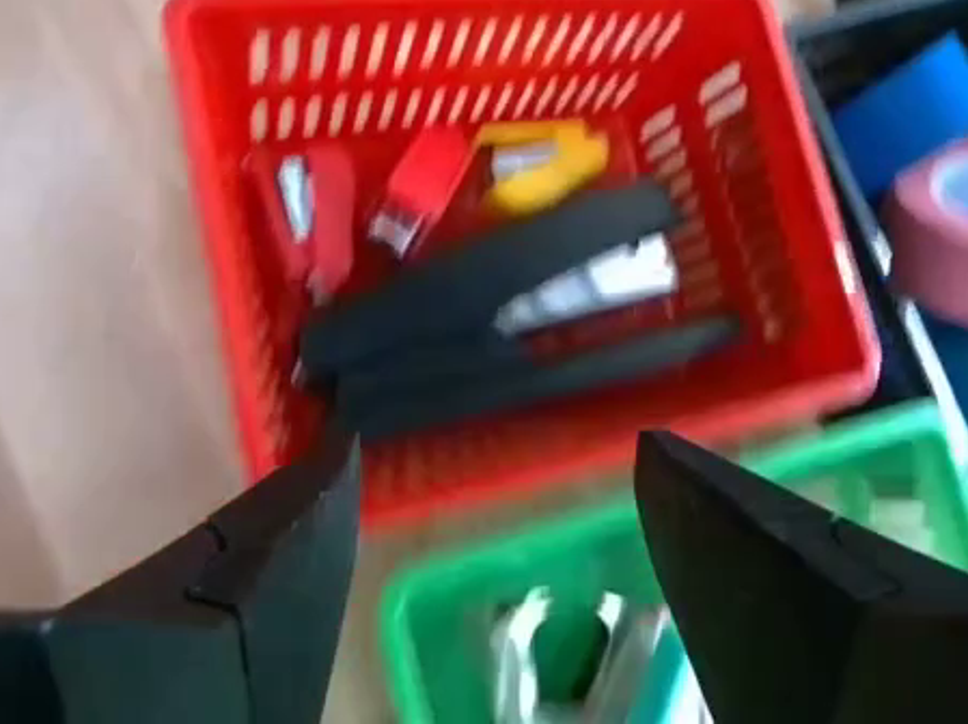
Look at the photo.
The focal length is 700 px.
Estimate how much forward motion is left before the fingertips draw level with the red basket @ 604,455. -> 3.8 cm.
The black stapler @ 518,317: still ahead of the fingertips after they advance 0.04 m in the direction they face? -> Yes.
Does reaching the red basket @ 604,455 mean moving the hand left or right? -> Right.
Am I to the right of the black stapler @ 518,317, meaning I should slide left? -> No.
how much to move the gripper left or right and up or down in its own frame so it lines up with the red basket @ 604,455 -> Right 2.5 cm and down 2.2 cm.
